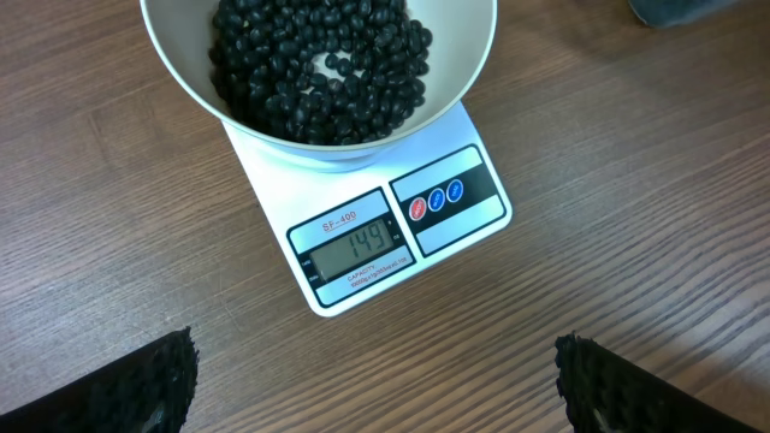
(1) how far in front of the tool tip is the display located at (x=359, y=248), along the approach
a) 10.2 centimetres
b) 7.0 centimetres
c) 14.9 centimetres
Solution: c
(2) Where does the display located at (x=359, y=248) sit laterally compared with the fingertips (cm)?
Solution: left 1.7 centimetres
